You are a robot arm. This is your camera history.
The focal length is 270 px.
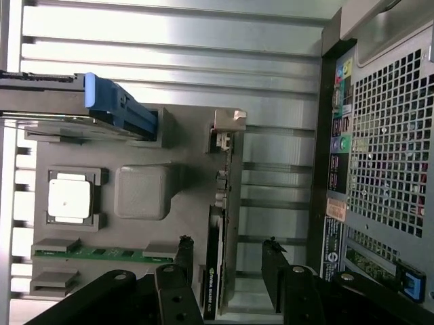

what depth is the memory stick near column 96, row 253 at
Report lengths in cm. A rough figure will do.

The depth at the memory stick near column 96, row 253 is 27 cm.

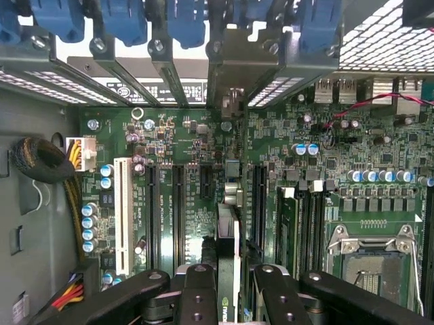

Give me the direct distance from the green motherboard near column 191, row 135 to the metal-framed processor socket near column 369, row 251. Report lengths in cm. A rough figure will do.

The direct distance between the green motherboard near column 191, row 135 and the metal-framed processor socket near column 369, row 251 works out to 17 cm.

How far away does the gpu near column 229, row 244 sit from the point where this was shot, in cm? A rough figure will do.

The distance between the camera and the gpu near column 229, row 244 comes out to 13 cm.

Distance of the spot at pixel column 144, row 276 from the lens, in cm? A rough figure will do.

The camera is separated from the spot at pixel column 144, row 276 by 10 cm.

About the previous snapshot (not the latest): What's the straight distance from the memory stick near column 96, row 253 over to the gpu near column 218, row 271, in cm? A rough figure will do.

The memory stick near column 96, row 253 and the gpu near column 218, row 271 are 14 cm apart.

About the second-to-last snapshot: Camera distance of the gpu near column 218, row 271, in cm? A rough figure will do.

Seen from the camera, the gpu near column 218, row 271 lies at a depth of 21 cm.

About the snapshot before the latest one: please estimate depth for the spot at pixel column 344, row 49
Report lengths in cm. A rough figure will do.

The distance between the camera and the spot at pixel column 344, row 49 comes out to 24 cm.

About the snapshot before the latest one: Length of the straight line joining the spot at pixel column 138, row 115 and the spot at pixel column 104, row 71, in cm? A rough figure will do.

The distance from the spot at pixel column 138, row 115 to the spot at pixel column 104, row 71 is 13 cm.

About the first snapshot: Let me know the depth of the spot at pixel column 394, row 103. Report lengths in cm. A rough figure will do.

From the lens, the spot at pixel column 394, row 103 is about 18 cm away.

